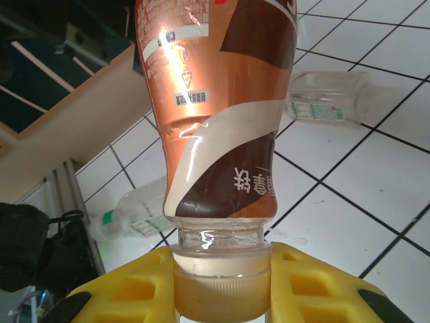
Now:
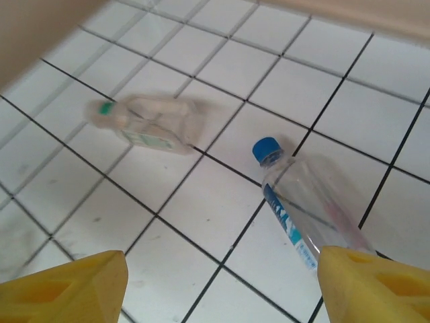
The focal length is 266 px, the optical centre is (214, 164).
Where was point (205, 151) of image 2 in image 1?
[375, 127]
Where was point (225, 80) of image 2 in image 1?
[396, 63]
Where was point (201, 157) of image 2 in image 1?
[370, 132]
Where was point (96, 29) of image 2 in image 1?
hidden
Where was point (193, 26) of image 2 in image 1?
[354, 21]
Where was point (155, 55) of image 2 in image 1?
[312, 49]
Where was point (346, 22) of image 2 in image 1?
out of view
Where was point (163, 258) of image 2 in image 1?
[329, 220]
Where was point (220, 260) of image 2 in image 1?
[400, 230]
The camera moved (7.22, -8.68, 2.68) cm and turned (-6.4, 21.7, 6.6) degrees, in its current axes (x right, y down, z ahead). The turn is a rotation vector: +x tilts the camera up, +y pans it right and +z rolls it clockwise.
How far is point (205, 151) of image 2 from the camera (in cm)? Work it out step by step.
Match in image 1: (375, 127)
Lens distortion: small
With the camera's turn undone = (375, 127) rotated by (6.4, -21.7, -6.6) degrees = (255, 92)
Disparity in y = 92 - 151 = -59 px
Pixels from centre = 92 - 164 = -72 px
Depth = (focal length * move down - pixels from centre * move ahead) / disparity = (266 * (-8.68) - (-72) * 2.68) / (-59) = (-2308.88 - (-192.96)) / (-59) = -2115.92 / (-59) = 35.9 cm
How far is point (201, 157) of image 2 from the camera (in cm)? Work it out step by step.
Match in image 1: (370, 132)
Lens distortion: small
With the camera's turn undone = (370, 132) rotated by (6.4, -21.7, -6.6) degrees = (251, 97)
Disparity in y = 97 - 157 = -60 px
Pixels from centre = 97 - 164 = -67 px
Depth = (focal length * move down - pixels from centre * move ahead) / disparity = (266 * (-8.68) - (-67) * 2.68) / (-60) = (-2308.88 - (-179.56)) / (-60) = -2129.32 / (-60) = 35.5 cm
